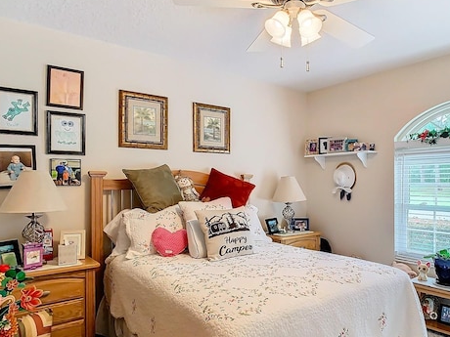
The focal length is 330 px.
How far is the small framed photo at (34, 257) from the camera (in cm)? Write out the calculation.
Endpoints: (32, 242), (32, 269)
Physical span ≈ 19.5 cm
Span in pixels = 269 − 242 = 27 px
Depth = focal length × physical span / span in pixels = 330 × 19.5 / 27 = 238.3 cm
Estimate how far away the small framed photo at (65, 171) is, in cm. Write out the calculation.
Endpoints: (49, 171), (81, 171)
Physical span ≈ 26.8 cm
Span in pixels = 81 − 49 = 32 px
Depth = focal length × physical span / span in pixels = 330 × 26.8 / 32 = 276.4 cm
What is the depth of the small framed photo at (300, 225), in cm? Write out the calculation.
Endpoints: (290, 224), (309, 224)
Physical span ≈ 23.7 cm
Span in pixels = 309 − 290 = 19 px
Depth = focal length × physical span / span in pixels = 330 × 23.7 / 19 = 411.6 cm
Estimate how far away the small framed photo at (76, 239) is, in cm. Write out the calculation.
Endpoints: (80, 229), (80, 260)
Physical span ≈ 24.5 cm
Span in pixels = 260 − 229 = 31 px
Depth = focal length × physical span / span in pixels = 330 × 24.5 / 31 = 260.8 cm
